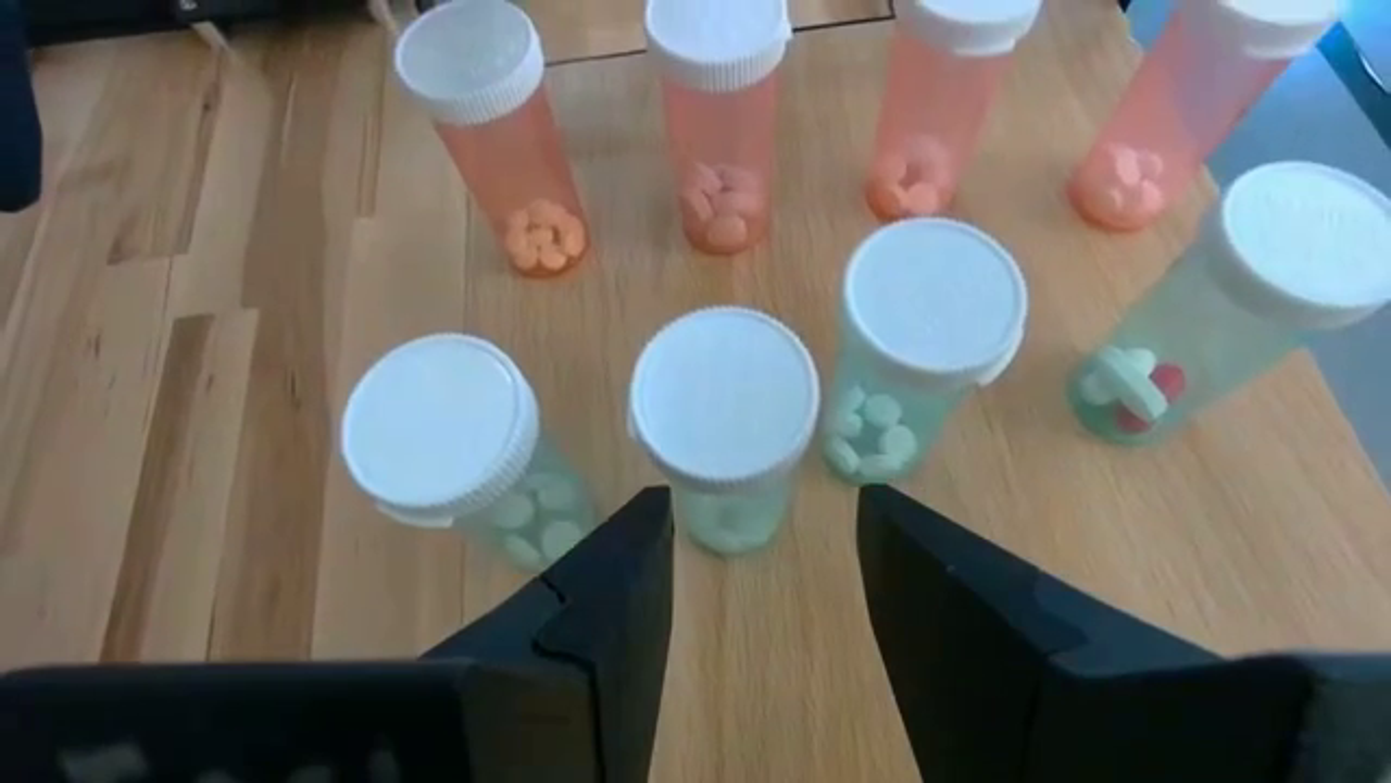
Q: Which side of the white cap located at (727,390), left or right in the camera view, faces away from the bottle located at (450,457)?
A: right
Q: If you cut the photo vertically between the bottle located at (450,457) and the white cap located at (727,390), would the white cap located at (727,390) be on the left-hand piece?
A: no
